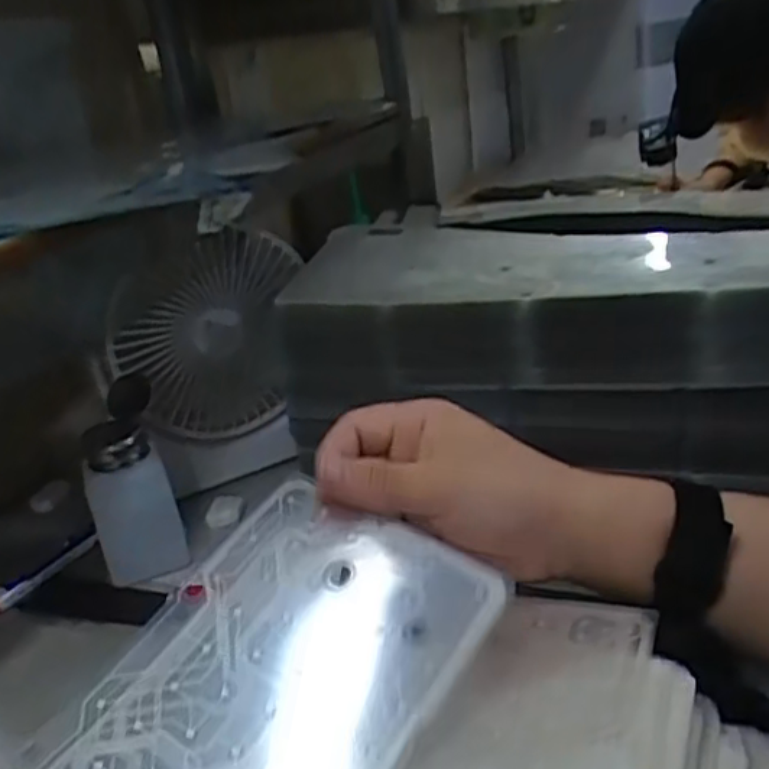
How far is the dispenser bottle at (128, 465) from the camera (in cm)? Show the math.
Endpoints: (115, 380), (162, 575)
Physical span ≈ 13.3 cm
Span in pixels = √((162 - 115)² + (575 - 380)²) = 201 px
Focal length ≈ 820 px
Distance from the camera = focal length · physical span / span in pixels = 820 · 13.3 / 201 = 54.3 cm
